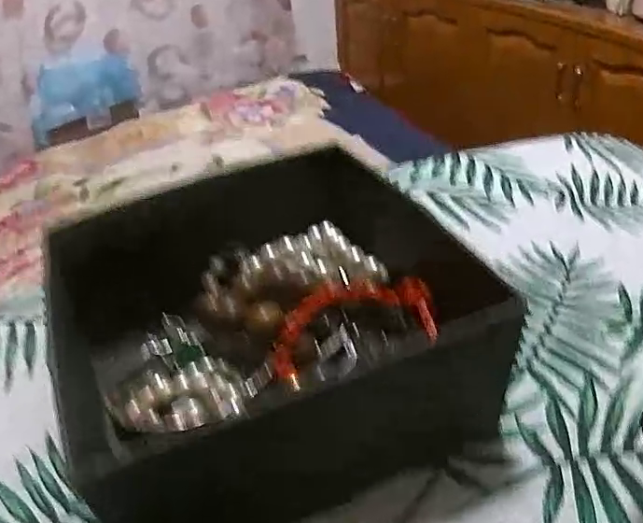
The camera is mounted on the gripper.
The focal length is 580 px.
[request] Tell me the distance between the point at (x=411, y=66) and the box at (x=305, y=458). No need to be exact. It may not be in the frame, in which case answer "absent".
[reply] 1882 mm
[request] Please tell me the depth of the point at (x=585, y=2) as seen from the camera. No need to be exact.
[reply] 1489 mm
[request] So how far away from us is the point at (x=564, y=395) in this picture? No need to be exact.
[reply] 195 mm
